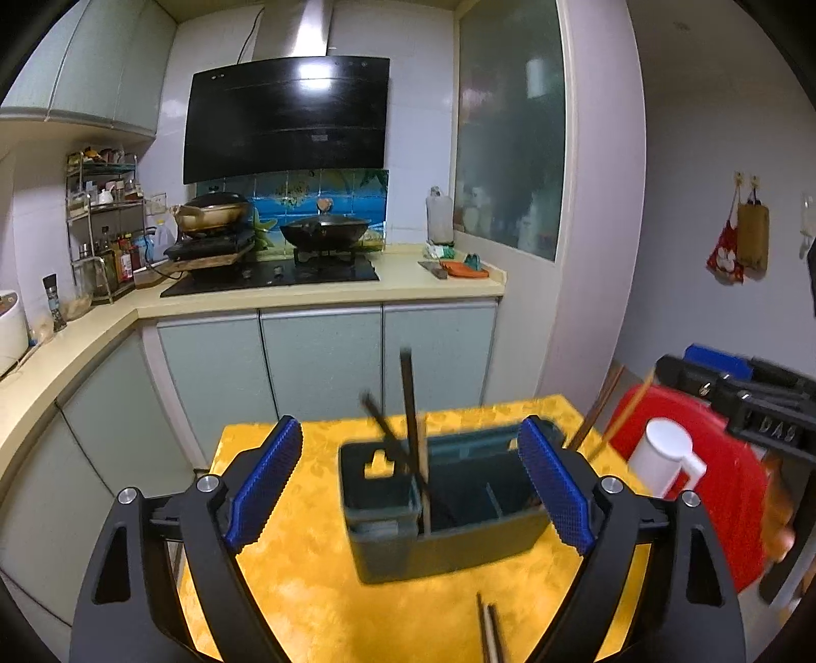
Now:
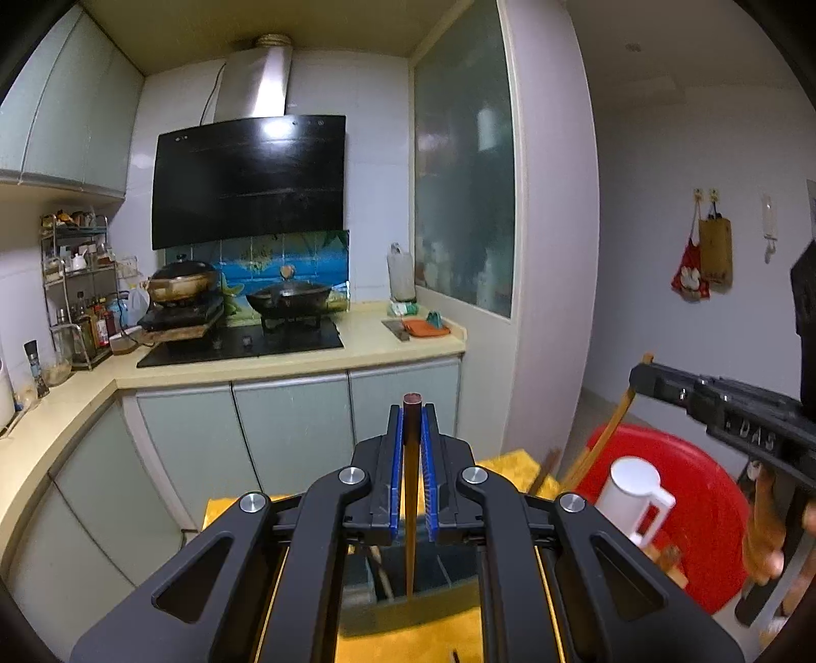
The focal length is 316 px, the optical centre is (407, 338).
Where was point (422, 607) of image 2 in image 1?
[464, 545]
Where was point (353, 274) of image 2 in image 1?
[390, 215]
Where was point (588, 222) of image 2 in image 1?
[634, 178]
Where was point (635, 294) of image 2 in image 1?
[669, 268]
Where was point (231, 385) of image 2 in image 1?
[258, 313]
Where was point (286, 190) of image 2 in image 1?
[325, 127]
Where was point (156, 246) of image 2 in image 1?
[187, 180]
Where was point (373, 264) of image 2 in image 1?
[411, 206]
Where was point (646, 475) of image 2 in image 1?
[679, 438]
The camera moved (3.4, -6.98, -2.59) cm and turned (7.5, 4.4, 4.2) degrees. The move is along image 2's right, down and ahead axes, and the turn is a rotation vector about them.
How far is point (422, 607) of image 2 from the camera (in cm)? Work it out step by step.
Same point in image 1: (464, 545)
Lens distortion: too large to triangulate
Depth ≈ 24.7 cm
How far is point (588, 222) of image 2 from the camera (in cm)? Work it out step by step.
Same point in image 1: (634, 178)
Lens distortion: too large to triangulate
Depth ≈ 75.7 cm
